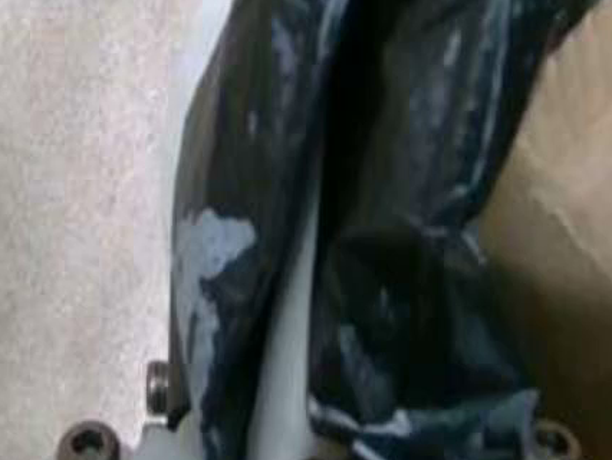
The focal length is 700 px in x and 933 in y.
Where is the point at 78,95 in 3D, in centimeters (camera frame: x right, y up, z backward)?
(-17.2, 7.6, -51.3)

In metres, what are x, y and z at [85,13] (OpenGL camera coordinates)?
(-0.169, 0.125, -0.522)

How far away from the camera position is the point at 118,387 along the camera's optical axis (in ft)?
1.768

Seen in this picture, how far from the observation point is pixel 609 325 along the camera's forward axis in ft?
0.407

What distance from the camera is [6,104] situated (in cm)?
46.1

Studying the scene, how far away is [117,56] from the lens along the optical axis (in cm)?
54.7

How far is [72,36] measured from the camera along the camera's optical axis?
0.511 meters

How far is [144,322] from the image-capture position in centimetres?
56.8

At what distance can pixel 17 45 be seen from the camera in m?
0.471

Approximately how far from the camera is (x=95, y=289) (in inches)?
20.70

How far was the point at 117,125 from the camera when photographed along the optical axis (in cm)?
55.0
